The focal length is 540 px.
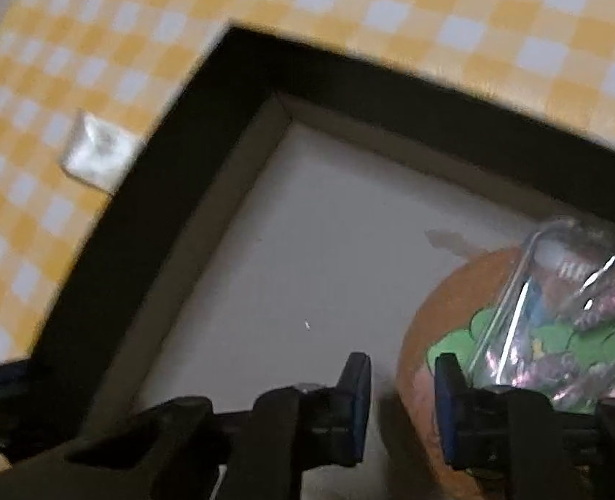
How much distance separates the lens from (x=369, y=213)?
8.23 inches

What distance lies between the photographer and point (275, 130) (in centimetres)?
22.6

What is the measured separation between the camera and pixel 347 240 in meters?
0.21

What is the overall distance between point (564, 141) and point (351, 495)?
13.9 cm

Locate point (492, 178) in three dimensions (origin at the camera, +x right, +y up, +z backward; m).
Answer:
(0.063, 0.025, -0.178)

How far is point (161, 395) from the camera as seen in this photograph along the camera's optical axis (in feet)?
0.72

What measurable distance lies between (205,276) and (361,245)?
2.67 inches

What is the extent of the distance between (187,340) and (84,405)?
0.172 feet

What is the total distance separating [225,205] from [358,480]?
119mm

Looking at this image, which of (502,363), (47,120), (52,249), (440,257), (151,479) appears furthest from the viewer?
(47,120)

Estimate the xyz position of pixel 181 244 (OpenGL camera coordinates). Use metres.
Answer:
(-0.050, 0.002, -0.210)

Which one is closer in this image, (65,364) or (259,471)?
(259,471)

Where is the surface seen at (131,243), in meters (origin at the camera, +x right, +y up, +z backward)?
(-0.063, 0.002, -0.187)

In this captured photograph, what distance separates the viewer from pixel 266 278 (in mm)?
217

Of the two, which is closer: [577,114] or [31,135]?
[577,114]

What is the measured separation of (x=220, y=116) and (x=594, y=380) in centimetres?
15.8

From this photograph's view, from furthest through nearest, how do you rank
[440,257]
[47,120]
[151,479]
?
[47,120]
[440,257]
[151,479]

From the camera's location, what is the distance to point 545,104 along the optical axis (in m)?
0.20

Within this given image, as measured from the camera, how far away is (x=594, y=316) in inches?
6.06

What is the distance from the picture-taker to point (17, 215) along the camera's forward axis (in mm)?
279

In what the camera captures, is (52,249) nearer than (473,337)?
No

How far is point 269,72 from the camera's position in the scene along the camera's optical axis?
0.20 metres

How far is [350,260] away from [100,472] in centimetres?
14.8
